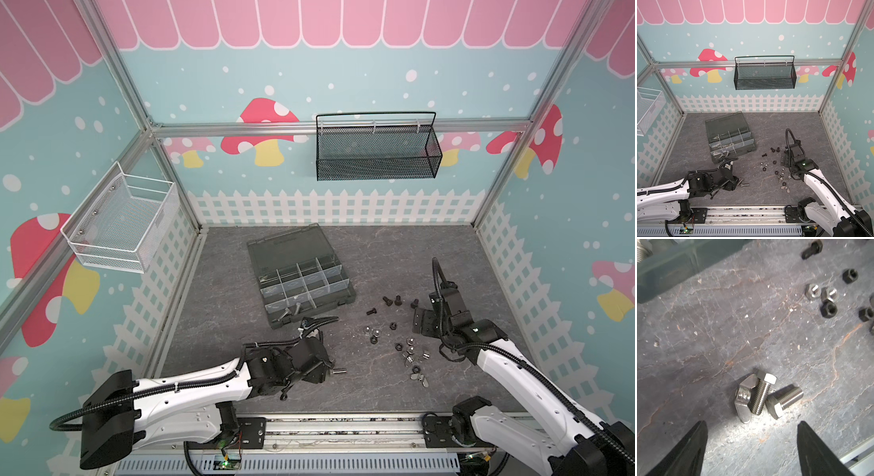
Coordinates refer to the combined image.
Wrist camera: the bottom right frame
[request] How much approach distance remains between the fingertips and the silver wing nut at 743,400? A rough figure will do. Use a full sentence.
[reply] Moving straight along its axis, the tool tip reaches the level of the silver wing nut at 743,400 after 6 centimeters.
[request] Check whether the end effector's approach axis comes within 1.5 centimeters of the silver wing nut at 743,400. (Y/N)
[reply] N.
